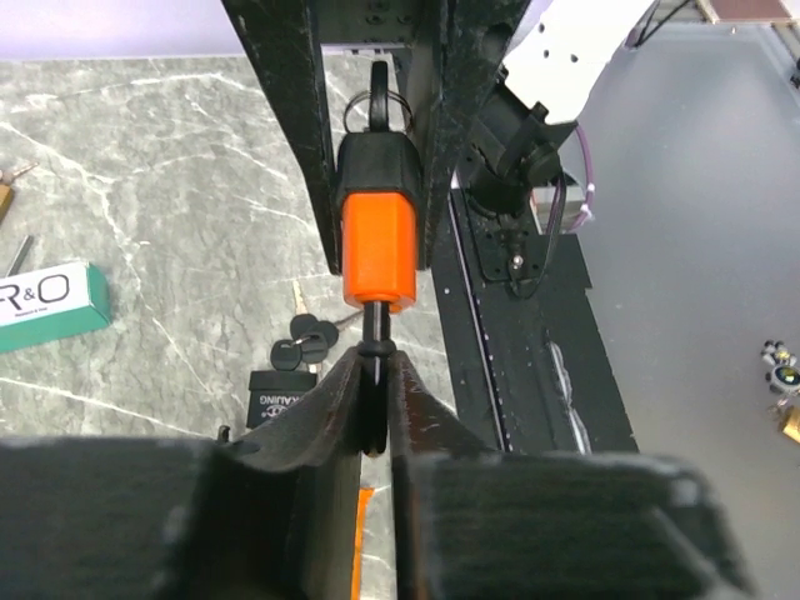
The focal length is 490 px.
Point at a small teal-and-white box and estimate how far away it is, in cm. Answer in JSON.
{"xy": [45, 301], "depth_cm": 40.0}
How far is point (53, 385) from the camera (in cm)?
41.3
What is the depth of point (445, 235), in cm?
52.0
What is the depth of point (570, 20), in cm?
34.6
